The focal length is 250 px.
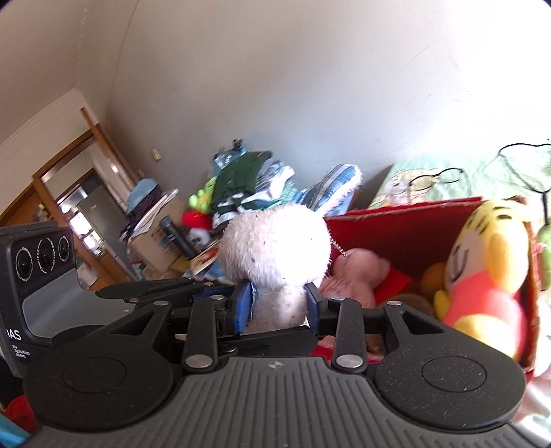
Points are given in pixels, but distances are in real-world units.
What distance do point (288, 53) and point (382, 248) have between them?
2.044 ft

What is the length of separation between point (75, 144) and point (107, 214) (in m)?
1.770

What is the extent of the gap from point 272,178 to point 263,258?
27.28 inches

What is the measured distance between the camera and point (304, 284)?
0.130m

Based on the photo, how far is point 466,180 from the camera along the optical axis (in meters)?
0.432

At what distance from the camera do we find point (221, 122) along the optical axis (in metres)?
1.015

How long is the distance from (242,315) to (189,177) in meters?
1.547

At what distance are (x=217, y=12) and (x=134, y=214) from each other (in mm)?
1011

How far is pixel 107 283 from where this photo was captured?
2.049 m

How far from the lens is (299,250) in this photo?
0.130 m

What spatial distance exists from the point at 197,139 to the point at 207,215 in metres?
0.440

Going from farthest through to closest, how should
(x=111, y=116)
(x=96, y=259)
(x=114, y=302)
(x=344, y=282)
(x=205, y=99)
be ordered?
(x=96, y=259), (x=111, y=116), (x=205, y=99), (x=344, y=282), (x=114, y=302)

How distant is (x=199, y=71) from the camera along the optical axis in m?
0.870

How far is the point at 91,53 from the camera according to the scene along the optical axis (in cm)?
122.5

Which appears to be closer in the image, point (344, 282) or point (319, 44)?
point (344, 282)

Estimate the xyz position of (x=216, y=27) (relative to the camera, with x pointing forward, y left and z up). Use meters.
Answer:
(0.679, 0.207, 0.675)

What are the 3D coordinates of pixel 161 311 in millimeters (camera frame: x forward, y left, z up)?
(82, 42, -31)

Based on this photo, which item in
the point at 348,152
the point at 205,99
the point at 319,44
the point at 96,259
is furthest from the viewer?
the point at 96,259

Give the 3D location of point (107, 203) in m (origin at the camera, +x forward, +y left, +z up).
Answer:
(3.393, 2.644, 0.317)

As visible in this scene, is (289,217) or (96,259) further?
(96,259)

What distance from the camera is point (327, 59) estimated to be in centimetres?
58.7

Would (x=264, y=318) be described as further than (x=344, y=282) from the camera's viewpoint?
No

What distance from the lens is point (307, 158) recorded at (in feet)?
2.900
